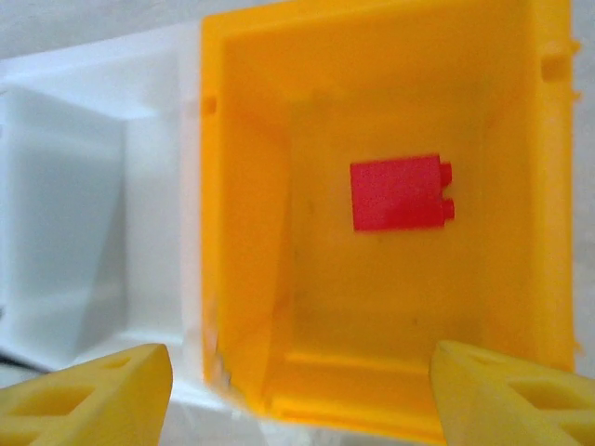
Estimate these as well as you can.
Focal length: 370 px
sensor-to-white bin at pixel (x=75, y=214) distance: 21 centimeters.
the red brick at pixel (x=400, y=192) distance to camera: 16 centimeters.
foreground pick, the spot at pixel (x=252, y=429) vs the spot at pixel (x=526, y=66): The spot at pixel (x=526, y=66).
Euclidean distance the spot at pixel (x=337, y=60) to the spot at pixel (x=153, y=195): 15 centimeters.
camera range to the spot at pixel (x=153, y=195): 24 centimeters.
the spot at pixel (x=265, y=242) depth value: 17 centimeters.
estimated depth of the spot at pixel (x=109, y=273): 23 centimeters.
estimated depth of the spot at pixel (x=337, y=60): 15 centimeters.
